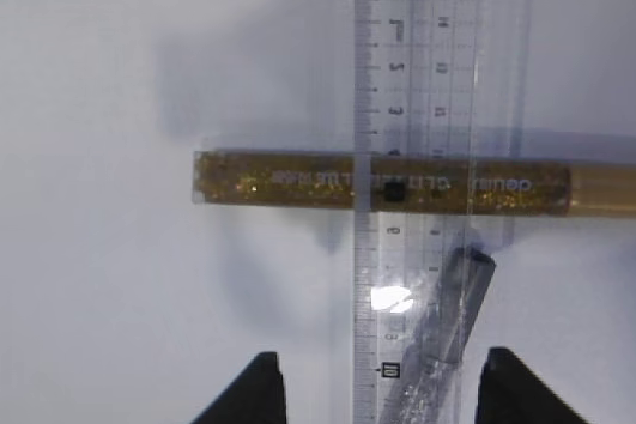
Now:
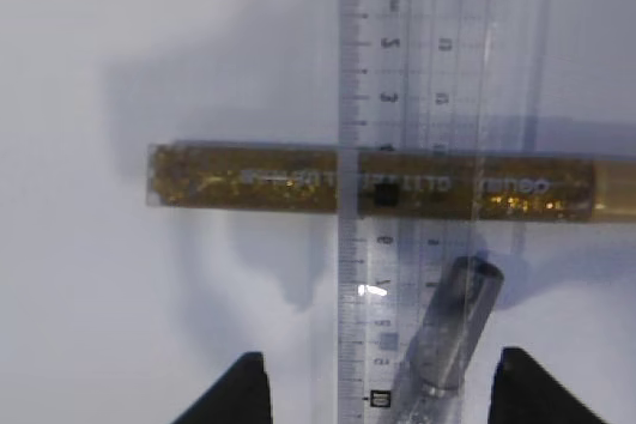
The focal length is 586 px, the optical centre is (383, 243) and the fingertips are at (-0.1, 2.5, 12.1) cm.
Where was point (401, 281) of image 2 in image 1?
[408, 265]
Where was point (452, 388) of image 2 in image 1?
[453, 361]
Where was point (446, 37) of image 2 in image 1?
[442, 62]
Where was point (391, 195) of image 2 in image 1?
[398, 193]
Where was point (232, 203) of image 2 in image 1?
[266, 200]
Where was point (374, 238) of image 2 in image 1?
[384, 229]
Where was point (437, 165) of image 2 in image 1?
[437, 167]
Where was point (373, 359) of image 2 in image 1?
[384, 335]
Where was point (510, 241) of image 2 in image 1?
[501, 232]
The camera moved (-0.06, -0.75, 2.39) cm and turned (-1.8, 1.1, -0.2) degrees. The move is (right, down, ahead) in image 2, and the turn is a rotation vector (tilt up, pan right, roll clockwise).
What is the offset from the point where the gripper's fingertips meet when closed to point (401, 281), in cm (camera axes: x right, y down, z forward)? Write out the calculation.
Match in image 1: (408, 265)
Lens distortion: small
Without the rotation = (408, 265) rotated by (1.8, -1.1, 0.2) degrees = (397, 247)
Parallax in y = 247 - 281 = -34 px
Pixels from centre = 247 - 243 = 4 px
Depth = (focal length * move down - pixels from centre * move ahead) / parallax = (586 * (-0.75) - 4 * 2.39) / (-34) = (-439.5 - 9.56) / (-34) = -449.06 / (-34) = 13.2 cm
Right of the camera = (x - centre x) * depth / focal length = (401 - 383) * 13.2 / 586 = 0.4 cm
Down from the camera = (y - centre y) * depth / focal length = (281 - 243) * 13.2 / 586 = 0.9 cm
From the fingertips = (right, down, depth) - fingertips = (0.4, 0.9, 13.2) - (-0.1, 2.5, 12.1) = (0.5, -1.6, 1.1) cm
Between the fingers? no
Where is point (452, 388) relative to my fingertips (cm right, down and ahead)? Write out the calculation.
Match in image 1: (453, 361)
Lens distortion: small
Without the rotation = (453, 361) rotated by (1.8, -1.1, 0.2) degrees = (441, 342)
Parallax in y = 342 - 388 = -46 px
Pixels from centre = 342 - 243 = 99 px
Depth = (focal length * move down - pixels from centre * move ahead) / parallax = (586 * (-0.75) - 99 * 2.39) / (-46) = (-439.5 - 236.61) / (-46) = -676.11 / (-46) = 14.7 cm
Right of the camera = (x - centre x) * depth / focal length = (452 - 383) * 14.7 / 586 = 1.7 cm
Down from the camera = (y - centre y) * depth / focal length = (388 - 243) * 14.7 / 586 = 3.6 cm
From the fingertips = (right, down, depth) - fingertips = (1.7, 3.6, 14.7) - (-0.1, 2.5, 12.1) = (1.8, 1.1, 2.6) cm
Between the fingers? no
